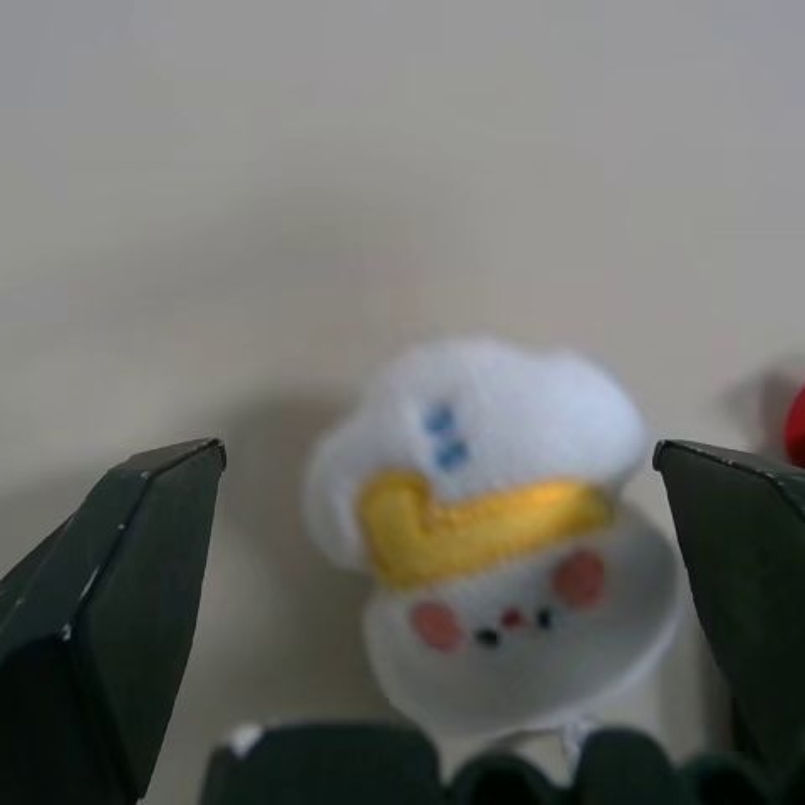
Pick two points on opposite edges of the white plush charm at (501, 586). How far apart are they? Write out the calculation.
True size ≈ 6.4 cm
Edges: (444, 343), (535, 729)
Size in pixels = √((535 - 444)² + (729 - 343)²) = 397 px
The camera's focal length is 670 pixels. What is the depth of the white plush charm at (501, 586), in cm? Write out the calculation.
Distance = focal length · true size / size in pixels = 670 · 6.4 / 397 = 10.8 cm
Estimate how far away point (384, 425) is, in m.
0.109
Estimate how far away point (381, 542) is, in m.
0.104
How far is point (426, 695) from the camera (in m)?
0.105
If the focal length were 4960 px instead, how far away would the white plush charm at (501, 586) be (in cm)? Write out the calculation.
Distance = focal length · true size / size in pixels = 4960 · 6.4 / 397 = 80.0 cm
